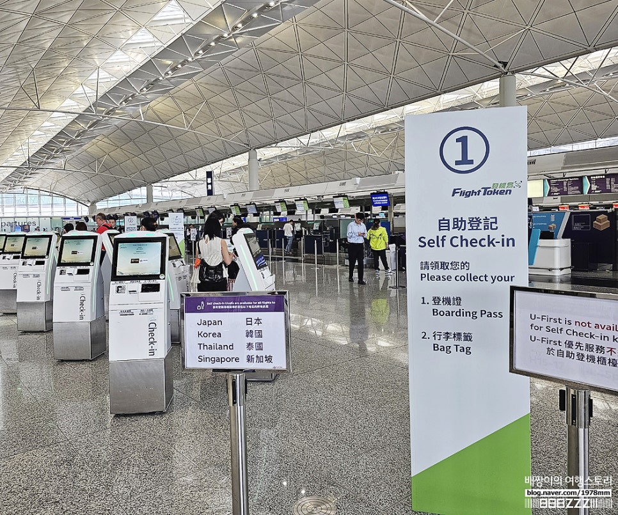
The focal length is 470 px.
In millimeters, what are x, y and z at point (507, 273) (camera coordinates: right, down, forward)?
(1090, 88, 2605)

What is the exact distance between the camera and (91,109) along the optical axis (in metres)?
27.9

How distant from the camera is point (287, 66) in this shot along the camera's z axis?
22.1 metres

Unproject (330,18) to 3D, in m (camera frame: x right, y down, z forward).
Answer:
(0.81, -9.09, 18.05)

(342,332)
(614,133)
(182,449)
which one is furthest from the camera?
(614,133)

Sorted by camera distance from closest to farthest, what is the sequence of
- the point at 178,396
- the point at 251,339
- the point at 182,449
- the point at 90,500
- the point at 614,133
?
the point at 251,339, the point at 90,500, the point at 182,449, the point at 178,396, the point at 614,133

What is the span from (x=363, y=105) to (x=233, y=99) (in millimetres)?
7966

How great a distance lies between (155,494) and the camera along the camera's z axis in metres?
3.02

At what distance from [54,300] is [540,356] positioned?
613 cm

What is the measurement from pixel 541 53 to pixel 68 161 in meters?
46.8

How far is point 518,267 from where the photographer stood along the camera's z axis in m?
2.58

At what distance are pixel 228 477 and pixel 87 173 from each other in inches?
2302

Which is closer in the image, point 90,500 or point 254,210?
point 90,500

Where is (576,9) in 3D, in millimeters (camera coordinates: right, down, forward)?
(8021, -7437, 14227)

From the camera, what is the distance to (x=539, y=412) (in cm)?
423

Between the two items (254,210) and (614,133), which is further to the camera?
(614,133)

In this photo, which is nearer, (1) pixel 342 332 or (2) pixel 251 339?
(2) pixel 251 339

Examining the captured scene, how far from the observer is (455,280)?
8.83 ft

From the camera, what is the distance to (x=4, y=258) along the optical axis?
32.7 ft

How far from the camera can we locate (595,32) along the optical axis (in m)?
14.5

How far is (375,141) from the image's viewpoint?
131 feet

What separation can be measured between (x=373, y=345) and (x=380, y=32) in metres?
15.2

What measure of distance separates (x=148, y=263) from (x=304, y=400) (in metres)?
2.04
